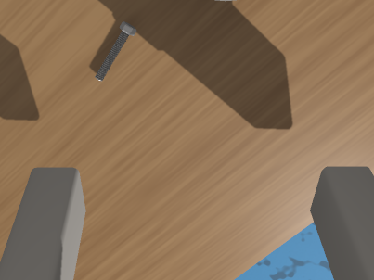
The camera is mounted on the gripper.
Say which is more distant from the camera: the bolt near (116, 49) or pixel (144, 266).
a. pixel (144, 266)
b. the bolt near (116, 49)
a.
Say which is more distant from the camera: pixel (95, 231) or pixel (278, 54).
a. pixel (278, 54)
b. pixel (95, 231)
b.
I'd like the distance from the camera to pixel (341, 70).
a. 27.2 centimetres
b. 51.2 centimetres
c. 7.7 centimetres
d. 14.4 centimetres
d.
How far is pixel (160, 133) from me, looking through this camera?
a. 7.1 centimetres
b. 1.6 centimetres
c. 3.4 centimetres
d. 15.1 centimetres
d.
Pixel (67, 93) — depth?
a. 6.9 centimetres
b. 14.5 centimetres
b.
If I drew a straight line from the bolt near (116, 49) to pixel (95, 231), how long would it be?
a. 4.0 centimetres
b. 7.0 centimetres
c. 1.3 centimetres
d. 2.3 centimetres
b.
